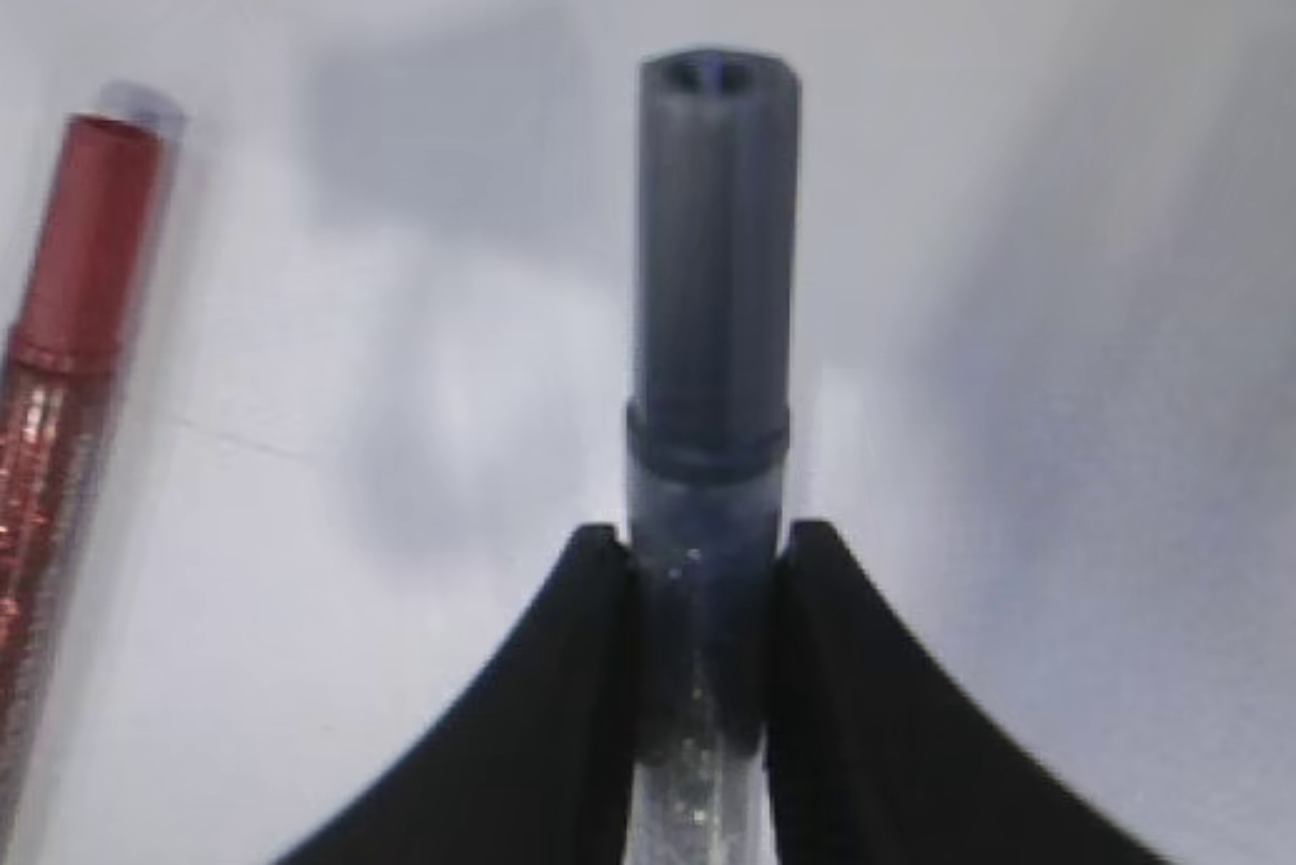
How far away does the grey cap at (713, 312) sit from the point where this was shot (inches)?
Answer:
I'd say 3.6 in.
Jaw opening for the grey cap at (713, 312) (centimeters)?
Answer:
About 1.2 cm.
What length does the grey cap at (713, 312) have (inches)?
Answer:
I make the grey cap at (713, 312) about 1.3 in.
